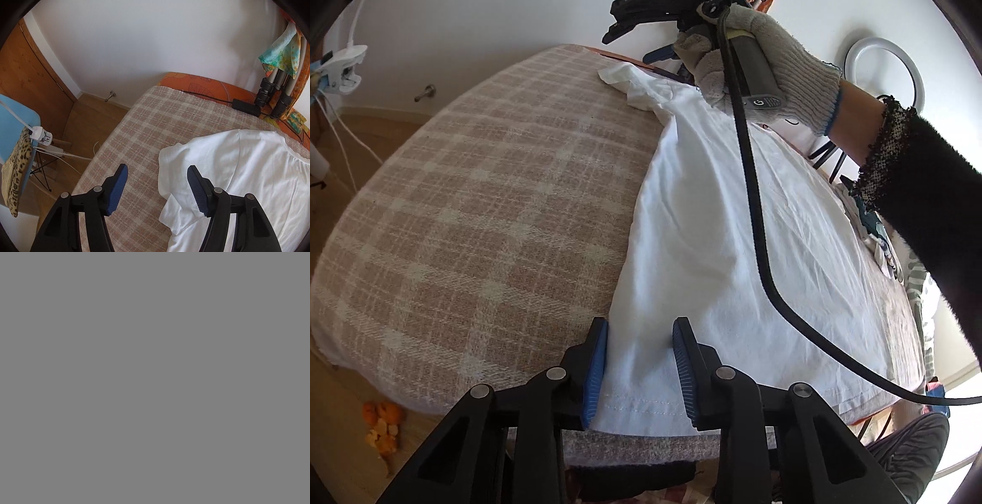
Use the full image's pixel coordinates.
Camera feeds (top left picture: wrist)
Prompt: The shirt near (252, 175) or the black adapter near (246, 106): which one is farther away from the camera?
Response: the black adapter

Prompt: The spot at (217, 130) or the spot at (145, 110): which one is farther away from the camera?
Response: the spot at (145, 110)

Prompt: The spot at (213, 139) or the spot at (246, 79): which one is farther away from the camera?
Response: the spot at (246, 79)

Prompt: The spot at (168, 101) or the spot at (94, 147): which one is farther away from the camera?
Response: the spot at (94, 147)

